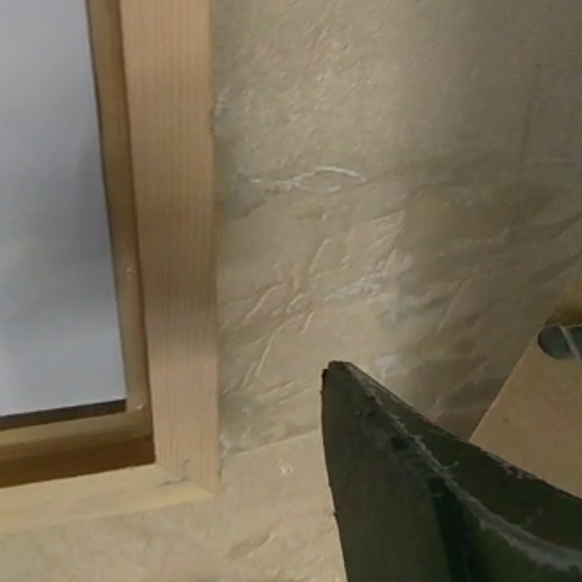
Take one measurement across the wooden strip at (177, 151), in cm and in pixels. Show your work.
Actual size ≈ 1.5 cm
Opposite edges: (132, 153), (212, 151)
Size in the image = √((212 - 132)² + (153 - 151)²) = 80 px
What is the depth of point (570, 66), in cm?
16.6
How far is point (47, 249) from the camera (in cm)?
16.4
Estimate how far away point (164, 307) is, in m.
0.157
